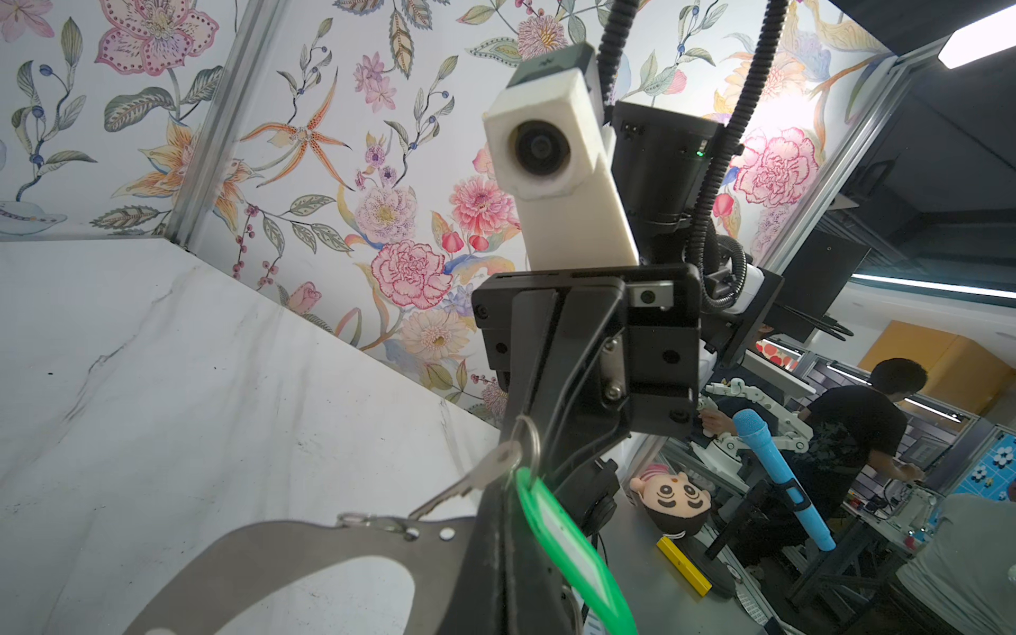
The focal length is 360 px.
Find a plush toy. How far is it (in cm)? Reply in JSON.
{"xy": [675, 501], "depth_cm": 67.5}
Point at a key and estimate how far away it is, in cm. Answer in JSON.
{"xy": [502, 459], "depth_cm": 10.2}
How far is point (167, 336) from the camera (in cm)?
43.9
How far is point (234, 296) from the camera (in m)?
0.594
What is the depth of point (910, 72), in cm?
63.8
